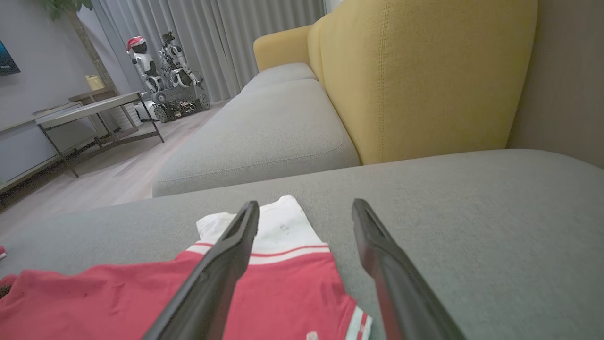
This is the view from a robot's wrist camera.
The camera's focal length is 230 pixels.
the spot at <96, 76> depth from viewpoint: 2.50 m.
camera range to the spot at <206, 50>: 3.25 m.
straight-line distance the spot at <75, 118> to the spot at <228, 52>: 2.25 m.
